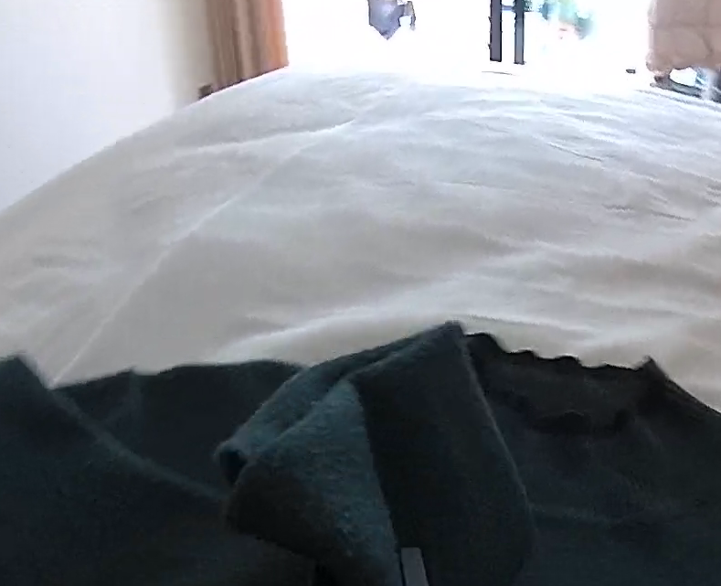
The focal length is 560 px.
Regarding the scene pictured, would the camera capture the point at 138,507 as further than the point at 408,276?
No

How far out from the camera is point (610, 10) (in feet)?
9.356

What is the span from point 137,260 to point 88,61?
59.89 inches

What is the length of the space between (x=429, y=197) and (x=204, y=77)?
6.482 feet

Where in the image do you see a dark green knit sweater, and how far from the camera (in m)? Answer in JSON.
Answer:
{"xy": [685, 542], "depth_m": 0.167}

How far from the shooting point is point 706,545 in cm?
16.5

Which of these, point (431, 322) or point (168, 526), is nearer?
point (168, 526)

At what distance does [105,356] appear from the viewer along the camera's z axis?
29.0cm

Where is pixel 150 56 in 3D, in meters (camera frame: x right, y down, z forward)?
(-0.738, -0.888, 1.799)

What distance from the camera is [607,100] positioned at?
90.4 cm

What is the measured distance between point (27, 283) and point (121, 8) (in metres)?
1.671

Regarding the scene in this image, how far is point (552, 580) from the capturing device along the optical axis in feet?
0.531

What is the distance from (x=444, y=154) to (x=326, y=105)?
0.932ft

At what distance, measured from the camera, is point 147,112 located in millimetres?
1849

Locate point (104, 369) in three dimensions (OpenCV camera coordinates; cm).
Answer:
(-13.9, 3.7, 28.0)

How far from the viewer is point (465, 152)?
578mm

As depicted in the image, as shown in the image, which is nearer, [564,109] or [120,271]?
[120,271]

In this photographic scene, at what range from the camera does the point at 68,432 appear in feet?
0.665

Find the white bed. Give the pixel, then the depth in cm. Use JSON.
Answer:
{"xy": [457, 222], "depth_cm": 41.8}
